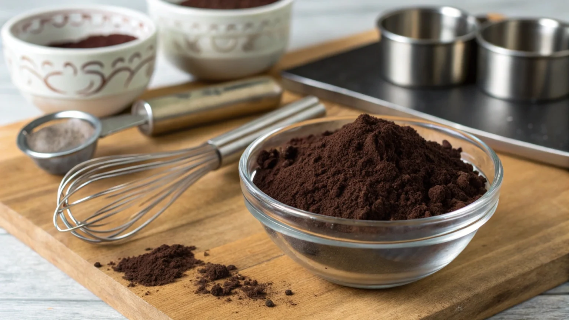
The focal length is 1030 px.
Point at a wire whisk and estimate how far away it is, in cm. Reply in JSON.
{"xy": [153, 179], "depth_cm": 69.5}
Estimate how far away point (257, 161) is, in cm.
61.8
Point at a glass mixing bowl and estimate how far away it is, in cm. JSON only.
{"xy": [366, 237], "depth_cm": 53.5}
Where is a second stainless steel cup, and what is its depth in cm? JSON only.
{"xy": [427, 45], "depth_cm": 79.9}
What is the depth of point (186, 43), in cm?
84.8
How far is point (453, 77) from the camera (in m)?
0.820
